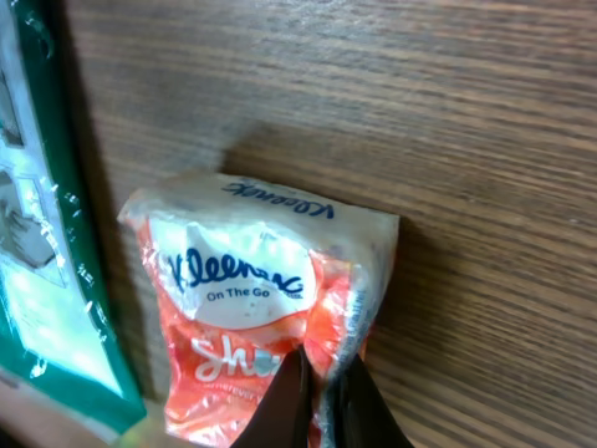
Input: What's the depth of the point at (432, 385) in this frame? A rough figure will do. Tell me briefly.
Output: About 10 centimeters.
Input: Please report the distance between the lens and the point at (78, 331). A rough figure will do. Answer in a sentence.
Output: It's roughly 15 centimeters from the lens.
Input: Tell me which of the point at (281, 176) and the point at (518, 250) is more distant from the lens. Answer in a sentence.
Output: I think the point at (281, 176).
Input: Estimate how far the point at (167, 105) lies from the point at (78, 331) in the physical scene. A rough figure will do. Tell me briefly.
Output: Around 10 centimeters, point to point.
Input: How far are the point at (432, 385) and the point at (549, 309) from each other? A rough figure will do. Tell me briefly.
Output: Somewhere around 3 centimeters.
